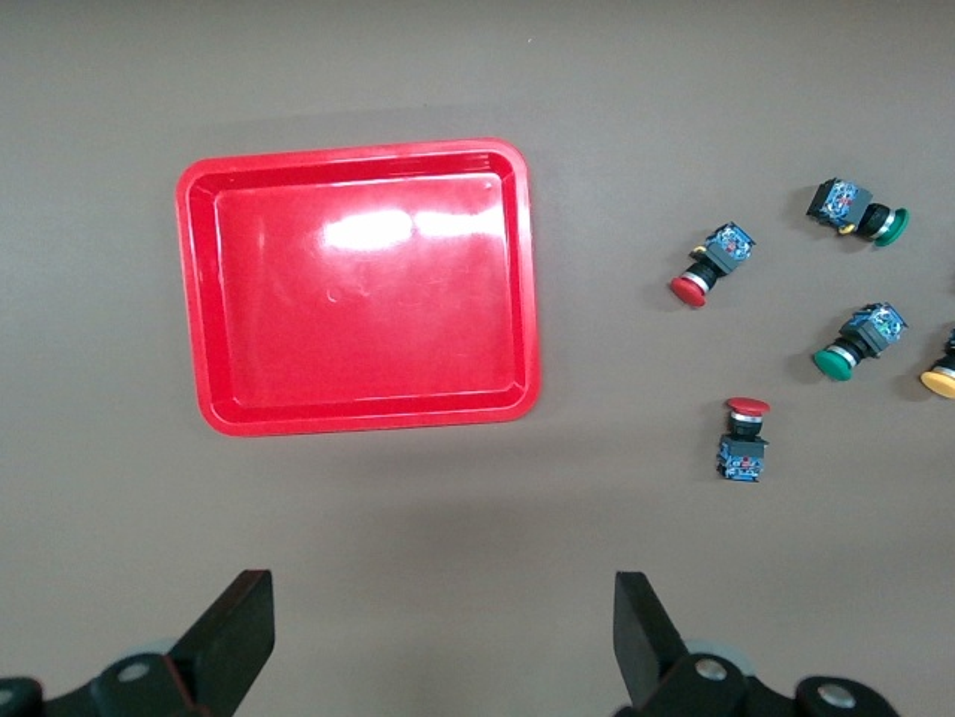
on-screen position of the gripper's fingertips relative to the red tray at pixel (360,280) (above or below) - below
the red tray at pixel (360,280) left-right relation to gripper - left
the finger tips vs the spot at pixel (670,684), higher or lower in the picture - higher
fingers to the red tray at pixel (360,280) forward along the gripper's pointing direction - 16.3 inches
